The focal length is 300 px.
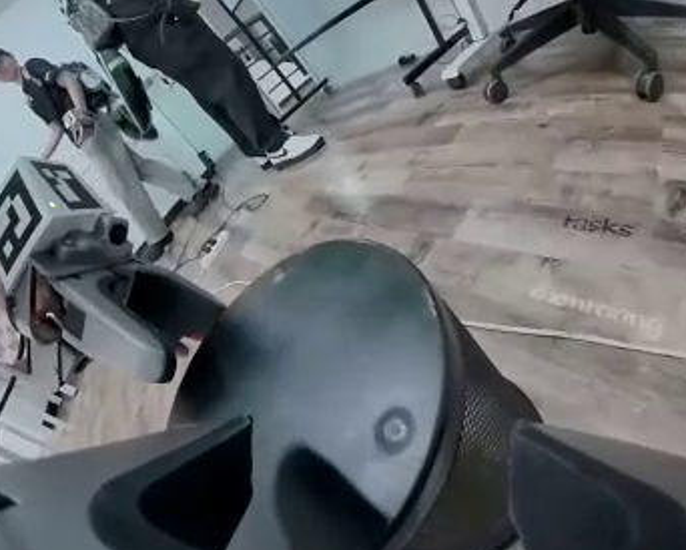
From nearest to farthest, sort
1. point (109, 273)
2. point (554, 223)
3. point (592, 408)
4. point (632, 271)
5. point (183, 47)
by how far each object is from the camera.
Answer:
1. point (109, 273)
2. point (592, 408)
3. point (632, 271)
4. point (554, 223)
5. point (183, 47)

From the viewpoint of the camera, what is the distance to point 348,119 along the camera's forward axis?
1.339 meters

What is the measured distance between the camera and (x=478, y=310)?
395mm

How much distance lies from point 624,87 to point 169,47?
1.535 metres

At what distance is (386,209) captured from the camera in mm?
689

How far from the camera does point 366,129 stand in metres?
1.121

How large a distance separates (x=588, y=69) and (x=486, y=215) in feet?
1.957

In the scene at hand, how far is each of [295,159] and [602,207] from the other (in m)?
1.230

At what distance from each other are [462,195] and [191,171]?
265.2 cm

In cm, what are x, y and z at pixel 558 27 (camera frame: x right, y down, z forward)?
(54.3, -66.1, 54.6)

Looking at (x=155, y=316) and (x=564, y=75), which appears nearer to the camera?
(x=155, y=316)

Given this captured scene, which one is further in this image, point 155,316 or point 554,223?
point 554,223

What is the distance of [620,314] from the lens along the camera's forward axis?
26.6 centimetres

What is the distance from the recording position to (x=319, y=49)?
5.910ft

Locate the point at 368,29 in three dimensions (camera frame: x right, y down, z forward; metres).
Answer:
(0.111, -1.405, 1.462)

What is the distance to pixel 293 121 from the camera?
205.3cm

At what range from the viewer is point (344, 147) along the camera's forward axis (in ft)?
3.691

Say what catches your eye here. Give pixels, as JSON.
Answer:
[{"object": "wastebasket", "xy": [376, 398]}]
